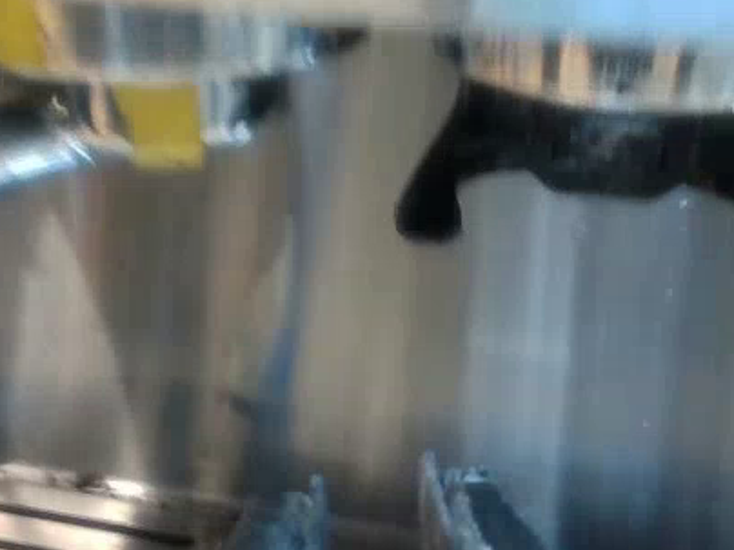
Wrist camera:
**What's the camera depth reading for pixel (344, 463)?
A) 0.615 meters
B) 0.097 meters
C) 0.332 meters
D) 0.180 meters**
C)

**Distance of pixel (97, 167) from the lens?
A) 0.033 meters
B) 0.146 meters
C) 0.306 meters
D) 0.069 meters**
C)

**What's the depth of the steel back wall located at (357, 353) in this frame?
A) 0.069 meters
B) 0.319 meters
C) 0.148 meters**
B)

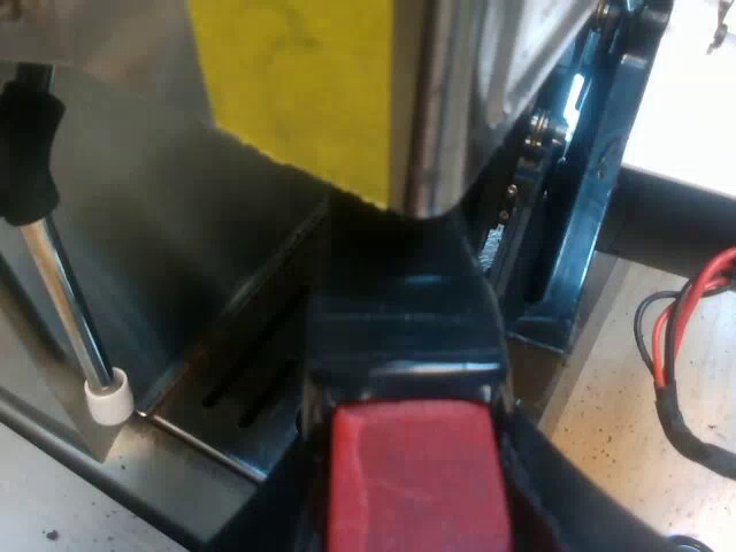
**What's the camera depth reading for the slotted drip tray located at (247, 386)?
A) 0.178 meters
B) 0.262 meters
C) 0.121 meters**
B)

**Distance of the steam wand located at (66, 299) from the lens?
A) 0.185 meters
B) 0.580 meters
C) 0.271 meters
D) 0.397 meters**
A)

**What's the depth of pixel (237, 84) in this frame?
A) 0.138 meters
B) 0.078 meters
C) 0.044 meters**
B)

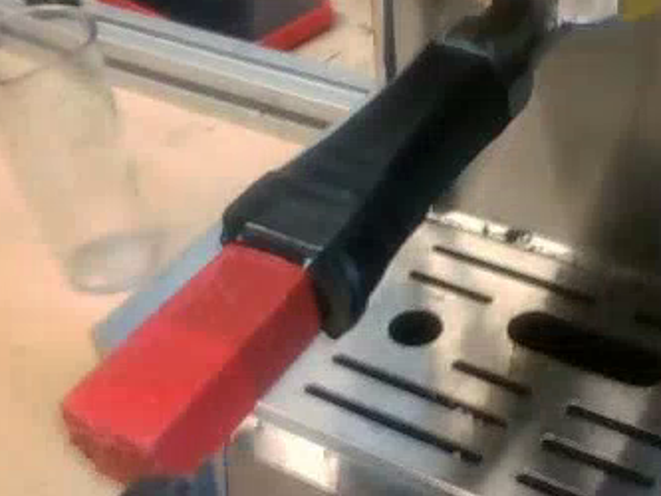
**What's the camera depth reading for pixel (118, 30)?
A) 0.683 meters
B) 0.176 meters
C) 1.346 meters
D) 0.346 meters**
A)

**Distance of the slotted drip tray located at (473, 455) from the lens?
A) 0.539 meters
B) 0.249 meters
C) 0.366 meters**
C)

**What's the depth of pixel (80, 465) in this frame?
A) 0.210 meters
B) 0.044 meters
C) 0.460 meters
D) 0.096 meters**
C)

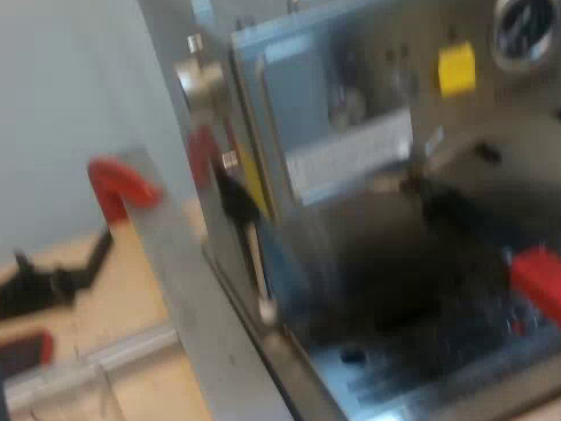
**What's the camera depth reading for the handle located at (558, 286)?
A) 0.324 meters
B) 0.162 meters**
A)

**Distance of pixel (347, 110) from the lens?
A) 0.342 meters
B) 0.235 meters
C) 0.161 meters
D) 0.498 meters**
A)

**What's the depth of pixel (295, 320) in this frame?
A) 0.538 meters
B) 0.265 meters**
A)

